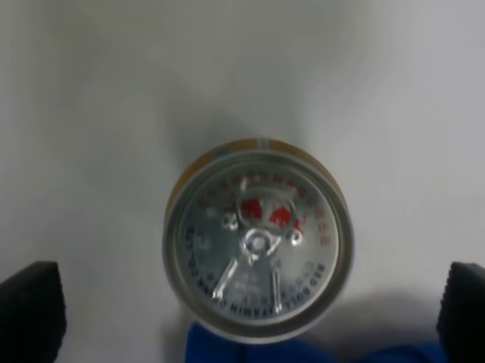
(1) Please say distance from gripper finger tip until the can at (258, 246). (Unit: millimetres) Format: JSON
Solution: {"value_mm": 23}
